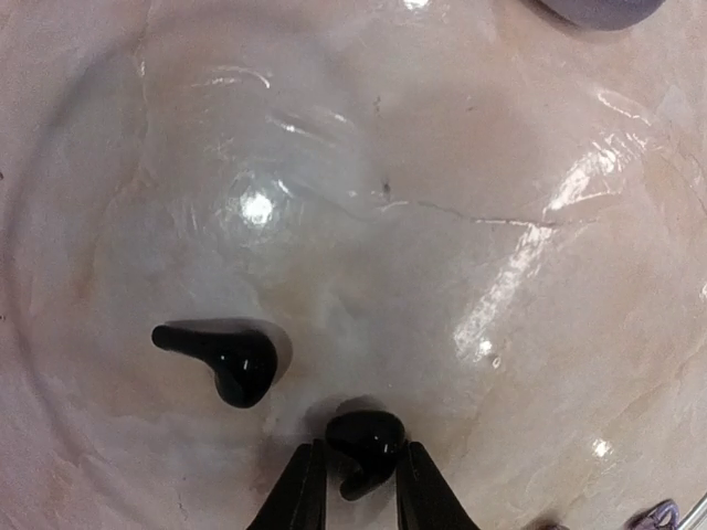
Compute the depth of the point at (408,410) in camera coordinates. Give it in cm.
9.3 cm
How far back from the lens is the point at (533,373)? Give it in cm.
9.1 cm
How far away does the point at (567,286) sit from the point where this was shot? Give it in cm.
8.8 cm
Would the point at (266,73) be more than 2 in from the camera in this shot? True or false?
true
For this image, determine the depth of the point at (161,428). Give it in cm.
9.4 cm
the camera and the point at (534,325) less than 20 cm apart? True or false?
true
